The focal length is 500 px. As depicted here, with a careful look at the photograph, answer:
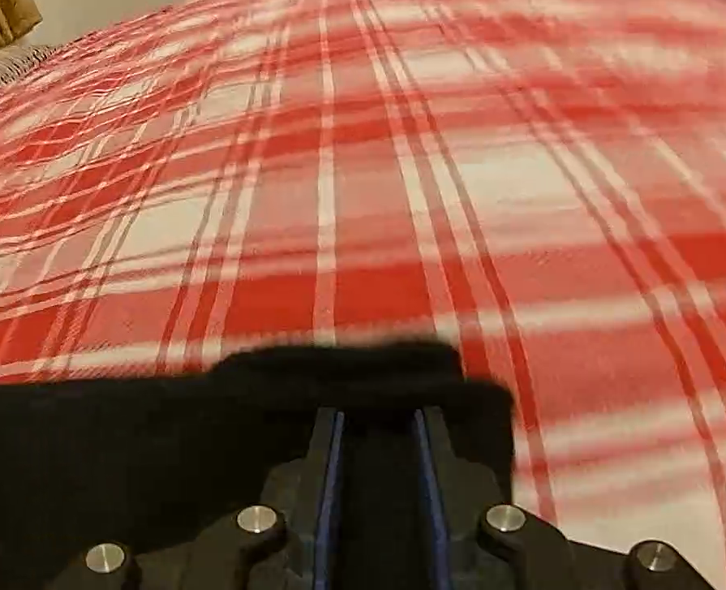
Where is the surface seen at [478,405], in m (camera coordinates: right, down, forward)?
(0.027, 0.026, 0.115)

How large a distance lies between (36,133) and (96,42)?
0.494 m

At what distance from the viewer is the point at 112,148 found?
0.908 feet

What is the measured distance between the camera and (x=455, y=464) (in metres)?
0.095

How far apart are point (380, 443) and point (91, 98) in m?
0.438

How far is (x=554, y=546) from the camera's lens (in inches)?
2.71

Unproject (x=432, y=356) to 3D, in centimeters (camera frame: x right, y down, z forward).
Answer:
(1.8, 1.6, 12.5)

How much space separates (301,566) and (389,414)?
5.2cm

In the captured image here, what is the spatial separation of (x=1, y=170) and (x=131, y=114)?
13.5 centimetres

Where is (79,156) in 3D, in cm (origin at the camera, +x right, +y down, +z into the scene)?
(-19.0, -9.3, 28.7)

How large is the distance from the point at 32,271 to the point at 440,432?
20.0cm

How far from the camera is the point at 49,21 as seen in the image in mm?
1288

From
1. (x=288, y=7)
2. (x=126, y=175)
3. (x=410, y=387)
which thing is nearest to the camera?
(x=410, y=387)

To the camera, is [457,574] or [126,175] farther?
[126,175]

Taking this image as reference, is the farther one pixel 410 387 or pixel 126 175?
pixel 126 175

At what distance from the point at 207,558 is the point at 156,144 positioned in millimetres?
251

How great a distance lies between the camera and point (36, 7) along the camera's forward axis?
43.96 inches

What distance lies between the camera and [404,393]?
11.8 cm

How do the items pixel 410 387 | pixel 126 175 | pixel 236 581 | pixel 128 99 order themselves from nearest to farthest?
pixel 236 581 → pixel 410 387 → pixel 126 175 → pixel 128 99

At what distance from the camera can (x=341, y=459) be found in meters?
0.103

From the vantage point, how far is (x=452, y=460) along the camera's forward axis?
0.096m

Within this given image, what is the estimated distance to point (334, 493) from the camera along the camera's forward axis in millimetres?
90

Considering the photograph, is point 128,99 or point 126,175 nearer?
point 126,175
